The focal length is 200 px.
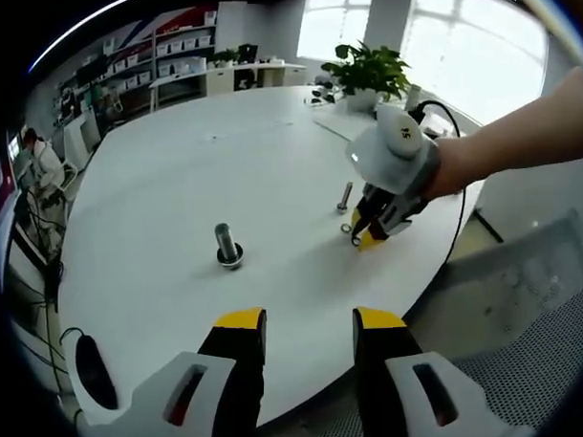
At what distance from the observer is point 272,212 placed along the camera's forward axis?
338 mm

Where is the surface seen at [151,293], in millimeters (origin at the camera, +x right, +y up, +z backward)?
(-199, -103, -220)

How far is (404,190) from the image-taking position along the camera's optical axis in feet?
0.565

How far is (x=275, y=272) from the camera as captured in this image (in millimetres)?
264

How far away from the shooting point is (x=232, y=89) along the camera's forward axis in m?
2.551

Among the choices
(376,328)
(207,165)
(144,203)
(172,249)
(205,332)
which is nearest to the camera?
(376,328)

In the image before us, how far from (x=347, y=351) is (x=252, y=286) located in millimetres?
143

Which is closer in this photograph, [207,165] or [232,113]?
[207,165]

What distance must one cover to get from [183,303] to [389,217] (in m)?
0.282

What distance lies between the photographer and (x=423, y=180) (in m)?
0.168

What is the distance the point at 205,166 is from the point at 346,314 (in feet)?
1.318

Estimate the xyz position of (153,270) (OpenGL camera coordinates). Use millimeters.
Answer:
(-208, -75, -244)

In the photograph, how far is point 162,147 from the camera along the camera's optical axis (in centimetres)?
48.8

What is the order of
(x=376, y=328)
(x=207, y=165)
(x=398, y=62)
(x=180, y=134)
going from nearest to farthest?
(x=376, y=328)
(x=207, y=165)
(x=180, y=134)
(x=398, y=62)

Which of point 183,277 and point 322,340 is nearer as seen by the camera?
point 322,340

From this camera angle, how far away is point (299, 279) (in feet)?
0.849

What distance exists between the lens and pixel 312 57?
3.267 meters

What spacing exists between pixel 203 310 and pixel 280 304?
0.099 m

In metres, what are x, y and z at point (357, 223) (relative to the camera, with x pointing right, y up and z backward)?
(0.097, -0.007, -0.287)

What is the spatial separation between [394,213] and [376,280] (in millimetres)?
105

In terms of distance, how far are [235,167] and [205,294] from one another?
28.1 cm

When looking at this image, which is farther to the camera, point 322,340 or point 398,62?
point 398,62

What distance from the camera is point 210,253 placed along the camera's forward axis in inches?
10.81
